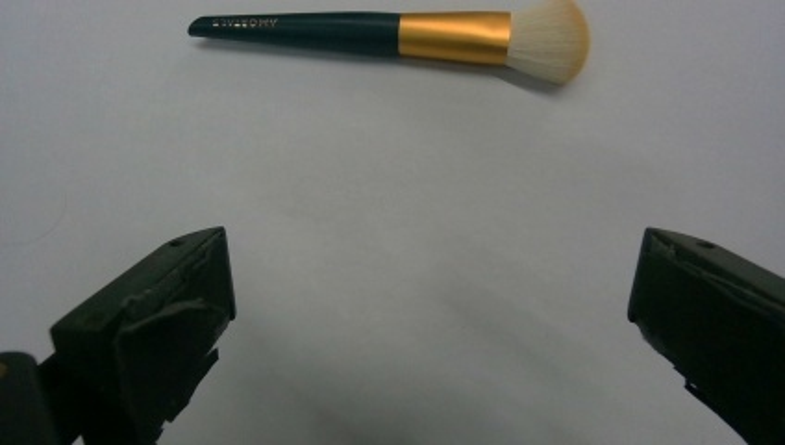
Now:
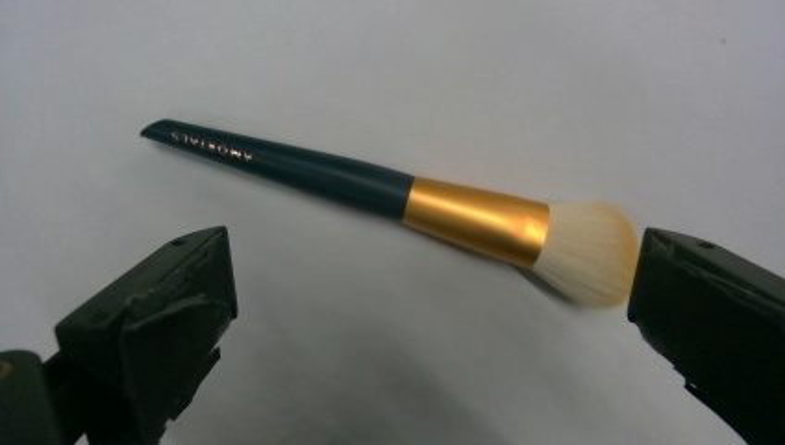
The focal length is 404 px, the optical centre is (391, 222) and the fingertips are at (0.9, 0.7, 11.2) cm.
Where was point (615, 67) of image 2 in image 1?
out of view
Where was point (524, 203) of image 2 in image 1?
[491, 13]
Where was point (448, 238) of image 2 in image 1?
[436, 53]
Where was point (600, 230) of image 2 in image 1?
[553, 16]
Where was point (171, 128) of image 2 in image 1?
[211, 19]
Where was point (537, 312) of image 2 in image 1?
[519, 110]
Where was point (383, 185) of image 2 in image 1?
[377, 21]
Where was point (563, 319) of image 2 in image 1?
[543, 108]
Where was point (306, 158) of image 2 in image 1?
[317, 17]
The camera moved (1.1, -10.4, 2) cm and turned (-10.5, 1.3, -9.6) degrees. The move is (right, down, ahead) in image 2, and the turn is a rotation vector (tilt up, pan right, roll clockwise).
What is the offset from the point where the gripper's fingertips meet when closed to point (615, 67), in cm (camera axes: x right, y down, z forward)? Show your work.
In image 1: out of view, so can't triangulate
Estimated depth ≈ 15.1 cm
Right of the camera = (x − centre x) × depth ÷ focal length = (615 − 391) × 15.1 ÷ 404 = 8.4 cm
Down from the camera = (y − centre y) × depth ÷ focal length = (67 − 222) × 15.1 ÷ 404 = -5.8 cm
Offset = (right, down, depth) − fingertips = (8.4, -5.8, 15.1) − (0.9, 0.7, 11.2) = (7.5, -6.5, 3.9) cm
If I closed now, would that point be between the fingertips? no
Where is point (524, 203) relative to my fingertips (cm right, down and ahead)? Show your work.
In image 1: (491, 13)
Lens distortion: small
With the camera's turn undone = (491, 13) rotated by (10.5, -1.3, 9.6) degrees = (536, -67)
Parallax in y = -67 − 203 = -270 px
Pixels from centre = -67 − 222 = -289 px
Depth = (focal length × move down − pixels from centre × move ahead) ÷ parallax = (404 × (-10.4) − (-289) × 2) ÷ (-270) = (-4201.6 − (-578)) ÷ (-270) = -3623.6 ÷ (-270) = 13.4 cm
Right of the camera = (x − centre x) × depth ÷ focal length = (524 − 391) × 13.4 ÷ 404 = 4.4 cm
Down from the camera = (y − centre y) × depth ÷ focal length = (203 − 222) × 13.4 ÷ 404 = -0.6 cm
Offset = (right, down, depth) − fingertips = (4.4, -0.6, 13.4) − (0.9, 0.7, 11.2) = (3.5, -1.3, 2.2) cm
If I closed now, would that point be between the fingertips? no
